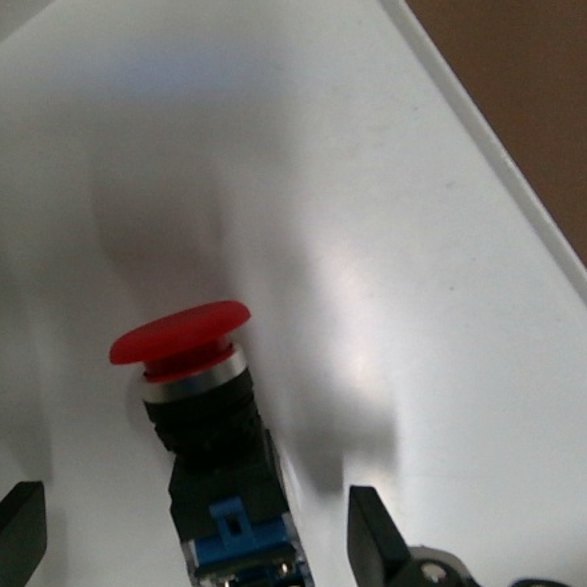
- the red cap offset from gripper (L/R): Left: 0.3 centimetres.
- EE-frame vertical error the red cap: Up: 5.5 centimetres.
